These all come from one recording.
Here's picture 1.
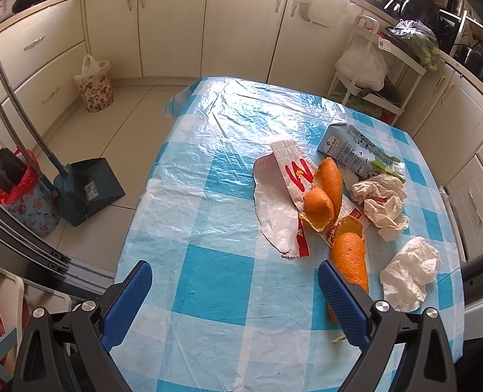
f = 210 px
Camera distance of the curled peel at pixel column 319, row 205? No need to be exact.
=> 18 cm
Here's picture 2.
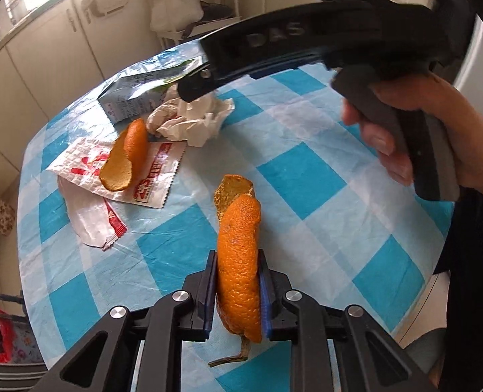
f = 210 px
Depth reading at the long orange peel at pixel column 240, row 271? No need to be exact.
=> 10 cm
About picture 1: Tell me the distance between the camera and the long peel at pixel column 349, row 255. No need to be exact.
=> 15 cm
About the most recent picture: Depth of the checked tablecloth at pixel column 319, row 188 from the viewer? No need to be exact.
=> 16 cm
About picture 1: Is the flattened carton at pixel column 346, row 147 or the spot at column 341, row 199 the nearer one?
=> The spot at column 341, row 199
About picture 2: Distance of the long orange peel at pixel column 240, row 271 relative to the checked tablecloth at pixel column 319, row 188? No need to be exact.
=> 10 cm
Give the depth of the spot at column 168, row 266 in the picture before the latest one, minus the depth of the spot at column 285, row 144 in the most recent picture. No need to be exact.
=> -4 cm
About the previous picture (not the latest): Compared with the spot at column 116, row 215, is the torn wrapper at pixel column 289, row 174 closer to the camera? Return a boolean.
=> True
